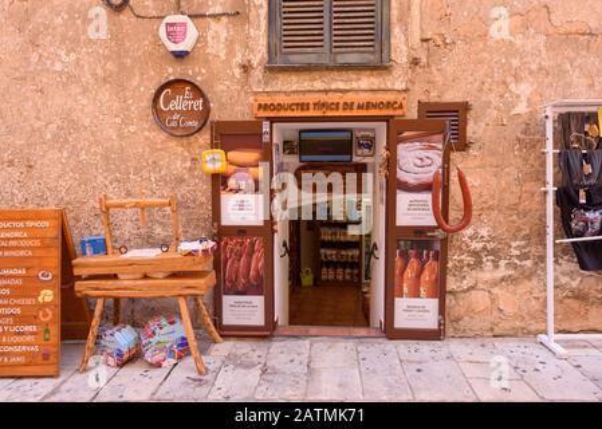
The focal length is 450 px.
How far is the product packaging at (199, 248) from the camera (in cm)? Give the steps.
Edges: (178, 249), (216, 245)
Real size ≈ 38.1 cm
Size in pixels = √((216 − 178)² + (249 − 245)²) = 38 px
Distance from the camera = focal length × real size / size in pixels = 450 × 38.1 / 38 = 451.2 cm
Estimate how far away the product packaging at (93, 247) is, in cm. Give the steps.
Edges: (79, 245), (106, 245)
Real size ≈ 27.3 cm
Size in pixels = 106 − 79 = 27 px
Distance from the camera = focal length × real size / size in pixels = 450 × 27.3 / 27 = 455.0 cm
